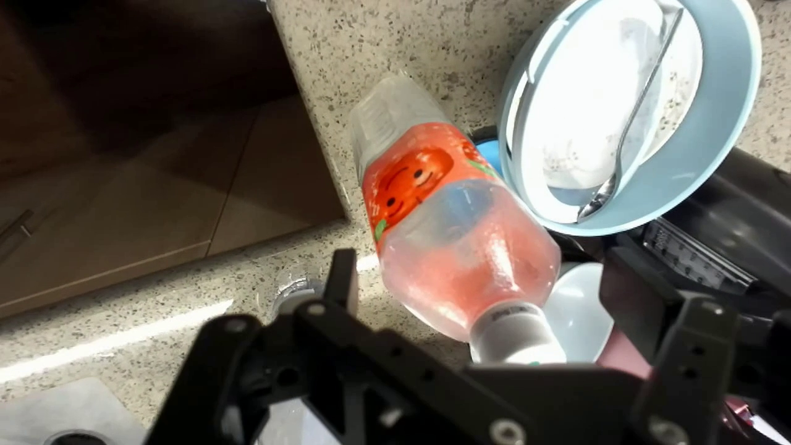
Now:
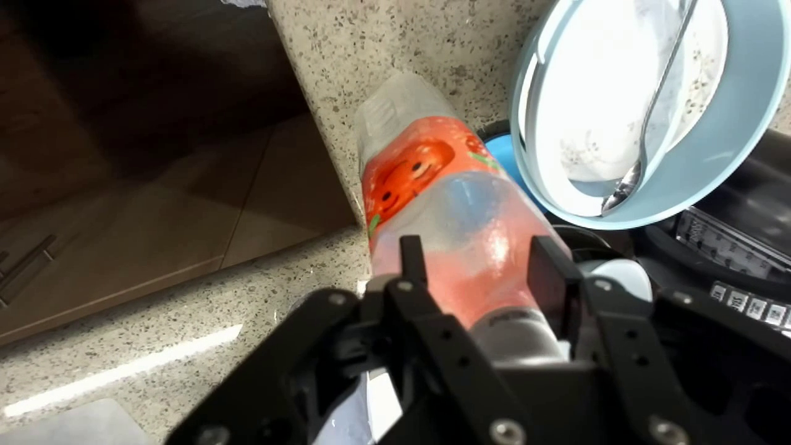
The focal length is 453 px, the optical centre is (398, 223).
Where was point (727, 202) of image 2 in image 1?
[691, 214]
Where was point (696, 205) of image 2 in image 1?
[663, 215]
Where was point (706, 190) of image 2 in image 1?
[674, 202]
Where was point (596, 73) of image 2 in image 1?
[580, 88]
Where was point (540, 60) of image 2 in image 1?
[530, 80]
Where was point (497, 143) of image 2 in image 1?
[485, 148]
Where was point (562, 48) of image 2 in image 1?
[552, 70]
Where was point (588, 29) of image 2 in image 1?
[575, 47]
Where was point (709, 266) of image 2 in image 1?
[670, 274]
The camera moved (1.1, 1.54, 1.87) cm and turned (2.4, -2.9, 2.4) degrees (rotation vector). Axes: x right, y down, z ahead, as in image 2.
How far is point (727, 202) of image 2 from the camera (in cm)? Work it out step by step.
In image 1: (691, 214)
Lens distortion: small
With the camera's turn undone = (691, 214) rotated by (-2.4, 2.9, -2.4) degrees = (724, 220)
Parallax in y = 220 - 202 = 18 px
Pixels from centre = 220 - 223 = -3 px
Depth = (focal length · move down - pixels from centre · move ahead) / parallax = (453 · 1.54 - (-3) · 1.87) / 18 = (697.62 - (-5.61)) / 18 = 703.23 / 18 = 39.1 cm
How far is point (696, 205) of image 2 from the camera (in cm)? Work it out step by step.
In image 1: (663, 215)
Lens distortion: small
With the camera's turn undone = (663, 215) rotated by (-2.4, 2.9, -2.4) degrees = (694, 222)
Parallax in y = 222 - 205 = 17 px
Pixels from centre = 222 - 223 = -1 px
Depth = (focal length · move down - pixels from centre · move ahead) / parallax = (453 · 1.54 - (-1) · 1.87) / 17 = (697.62 - (-1.87)) / 17 = 699.49 / 17 = 41.1 cm
